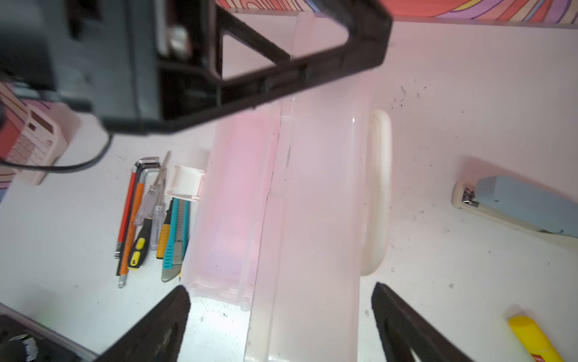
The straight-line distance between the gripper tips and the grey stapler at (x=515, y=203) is 336 millimeters.
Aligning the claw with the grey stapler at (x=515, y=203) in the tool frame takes 298 millimeters right and 49 millimeters down.
